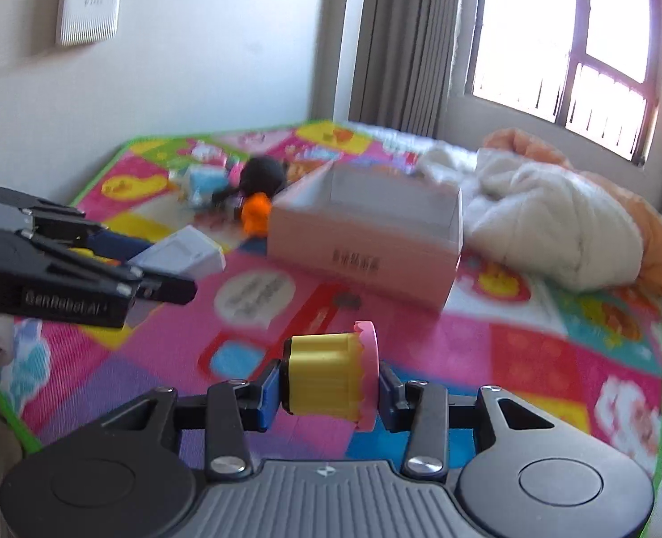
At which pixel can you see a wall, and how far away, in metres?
(188, 75), 0.703 metres

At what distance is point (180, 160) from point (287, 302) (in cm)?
50.9

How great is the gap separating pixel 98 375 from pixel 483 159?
773mm

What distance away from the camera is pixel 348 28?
4.064ft

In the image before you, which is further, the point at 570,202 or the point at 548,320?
the point at 570,202

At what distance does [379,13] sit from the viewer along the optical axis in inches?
64.44

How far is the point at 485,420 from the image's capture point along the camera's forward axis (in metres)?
0.072

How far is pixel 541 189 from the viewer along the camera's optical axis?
41.6 centimetres

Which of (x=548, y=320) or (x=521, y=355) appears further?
(x=548, y=320)

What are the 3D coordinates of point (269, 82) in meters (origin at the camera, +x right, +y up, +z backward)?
(-0.215, 0.669, -1.041)

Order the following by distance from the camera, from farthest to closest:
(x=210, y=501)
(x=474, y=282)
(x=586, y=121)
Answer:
(x=586, y=121)
(x=474, y=282)
(x=210, y=501)

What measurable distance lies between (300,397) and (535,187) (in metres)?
0.484

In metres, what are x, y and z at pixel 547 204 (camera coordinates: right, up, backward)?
(0.307, 0.096, -0.396)

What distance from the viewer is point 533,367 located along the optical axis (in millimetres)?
254

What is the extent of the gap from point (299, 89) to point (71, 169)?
99.4 centimetres

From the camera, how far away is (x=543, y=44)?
1478 mm

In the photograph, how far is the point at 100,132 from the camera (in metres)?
0.537

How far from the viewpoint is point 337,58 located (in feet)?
4.198
